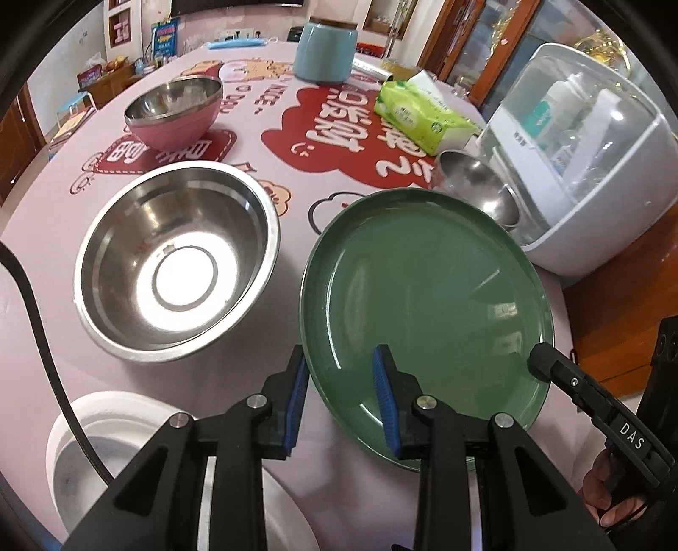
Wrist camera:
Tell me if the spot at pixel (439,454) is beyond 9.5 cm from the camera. Nope
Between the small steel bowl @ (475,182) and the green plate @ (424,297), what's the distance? Approx. 18.6 cm
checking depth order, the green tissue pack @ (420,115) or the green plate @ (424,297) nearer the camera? The green plate
